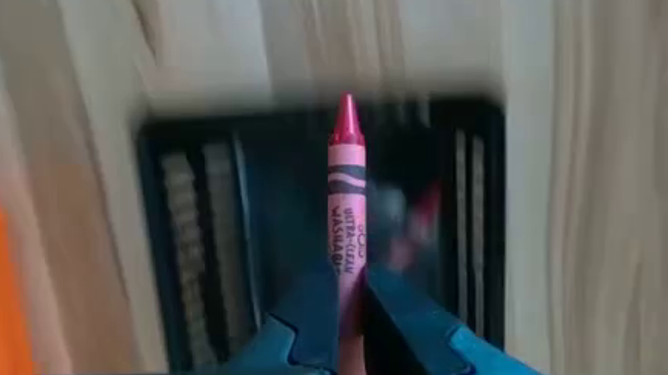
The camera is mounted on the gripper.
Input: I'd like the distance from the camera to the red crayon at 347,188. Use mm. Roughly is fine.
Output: Roughly 107 mm.
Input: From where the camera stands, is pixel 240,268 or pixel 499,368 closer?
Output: I'd say pixel 499,368.
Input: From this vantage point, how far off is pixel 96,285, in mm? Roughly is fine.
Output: Maybe 242 mm.
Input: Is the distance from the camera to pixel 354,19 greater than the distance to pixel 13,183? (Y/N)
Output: N
